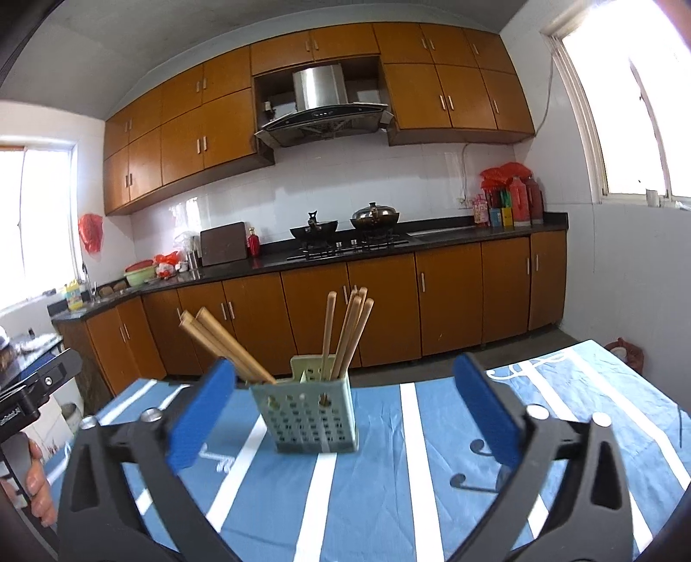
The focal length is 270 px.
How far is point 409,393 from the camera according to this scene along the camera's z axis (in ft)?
1.52

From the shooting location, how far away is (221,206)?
1.98 metres

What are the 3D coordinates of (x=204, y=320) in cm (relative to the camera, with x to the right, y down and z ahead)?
(-15.1, 4.2, 25.7)

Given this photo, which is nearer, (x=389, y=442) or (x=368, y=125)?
(x=389, y=442)

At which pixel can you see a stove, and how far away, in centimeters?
(347, 248), 156.7 centimeters

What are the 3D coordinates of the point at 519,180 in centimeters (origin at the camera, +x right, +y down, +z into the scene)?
(123.2, -71.3, 149.6)

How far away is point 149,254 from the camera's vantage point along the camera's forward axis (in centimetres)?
208.2

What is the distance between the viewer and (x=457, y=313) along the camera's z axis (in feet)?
4.98

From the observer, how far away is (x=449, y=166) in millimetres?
1854

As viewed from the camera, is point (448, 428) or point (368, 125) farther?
point (368, 125)

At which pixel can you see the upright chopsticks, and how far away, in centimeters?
(347, 332), 26.3 centimeters

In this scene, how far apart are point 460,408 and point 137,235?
2903 millimetres

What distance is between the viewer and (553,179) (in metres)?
1.38

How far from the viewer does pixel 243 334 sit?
1581mm

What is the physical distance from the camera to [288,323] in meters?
1.56

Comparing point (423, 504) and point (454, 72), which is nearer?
point (423, 504)

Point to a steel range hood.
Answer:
[321,103]

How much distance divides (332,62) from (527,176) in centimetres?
164.7

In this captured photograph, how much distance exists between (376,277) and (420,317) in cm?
36.1

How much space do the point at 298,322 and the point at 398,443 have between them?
1.26m
